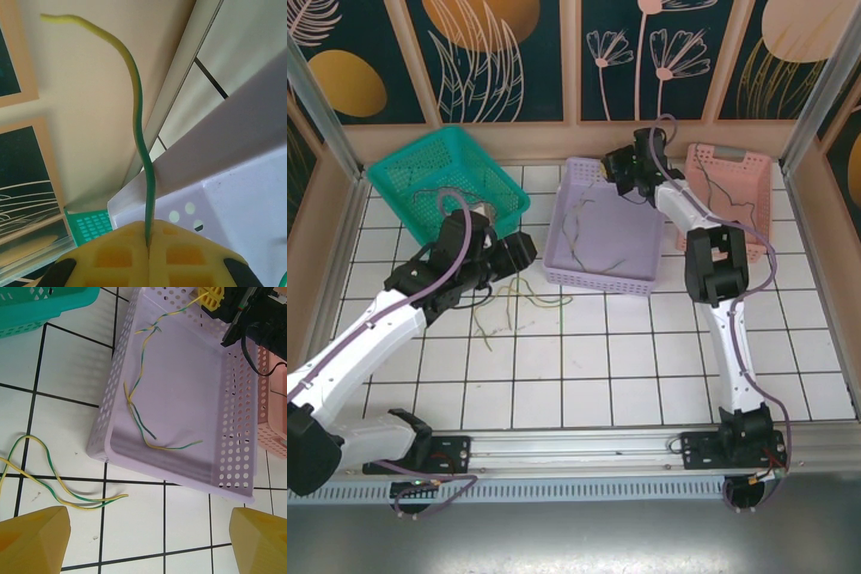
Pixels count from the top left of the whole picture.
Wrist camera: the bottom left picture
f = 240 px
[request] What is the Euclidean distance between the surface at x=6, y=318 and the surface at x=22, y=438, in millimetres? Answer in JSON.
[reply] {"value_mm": 127}
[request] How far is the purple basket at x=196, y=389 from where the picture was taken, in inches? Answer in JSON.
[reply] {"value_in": 17.6}
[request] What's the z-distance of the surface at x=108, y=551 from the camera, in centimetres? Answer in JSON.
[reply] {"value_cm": 29.6}
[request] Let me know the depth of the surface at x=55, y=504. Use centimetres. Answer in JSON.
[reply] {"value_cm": 27.4}
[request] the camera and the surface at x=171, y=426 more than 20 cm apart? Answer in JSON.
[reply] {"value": true}
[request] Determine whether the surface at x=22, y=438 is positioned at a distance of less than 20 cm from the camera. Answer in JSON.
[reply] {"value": false}
